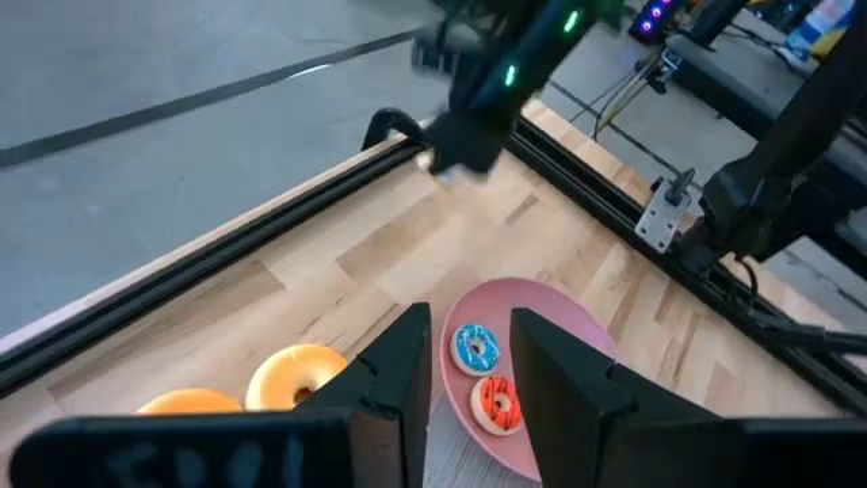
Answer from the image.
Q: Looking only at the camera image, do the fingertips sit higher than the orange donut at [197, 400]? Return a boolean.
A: True.
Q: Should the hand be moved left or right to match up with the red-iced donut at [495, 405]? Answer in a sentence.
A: From the hand's current position, the red-iced donut at [495, 405] is to the right.
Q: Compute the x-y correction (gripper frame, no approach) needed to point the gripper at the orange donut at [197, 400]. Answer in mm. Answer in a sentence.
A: The sideways and vertical offset from the gripper's axis to the orange donut at [197, 400] is 175 millimeters to the left and 144 millimeters down.
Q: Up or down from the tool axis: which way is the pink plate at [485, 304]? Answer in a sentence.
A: To aim directly at the pink plate at [485, 304], the end effector must shift, in its own frame, down.
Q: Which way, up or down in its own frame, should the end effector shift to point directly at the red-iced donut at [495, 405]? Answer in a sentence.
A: In the gripper's own frame, the vertical direction toward the red-iced donut at [495, 405] is down.
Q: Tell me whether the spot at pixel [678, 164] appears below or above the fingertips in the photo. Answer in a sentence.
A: The spot at pixel [678, 164] appears above the fingertips in the photo.
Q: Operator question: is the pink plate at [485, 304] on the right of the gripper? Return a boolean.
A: True
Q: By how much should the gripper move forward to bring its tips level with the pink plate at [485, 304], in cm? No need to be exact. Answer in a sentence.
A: Measured along the approach axis, the fingertips are short of the pink plate at [485, 304] by 30 centimeters.
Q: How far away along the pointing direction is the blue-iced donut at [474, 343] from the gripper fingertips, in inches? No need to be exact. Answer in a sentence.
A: Looking down the gripper's axis, the fingertips are behind the blue-iced donut at [474, 343] by 10 inches.
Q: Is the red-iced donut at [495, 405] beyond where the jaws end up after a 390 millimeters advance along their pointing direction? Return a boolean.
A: False
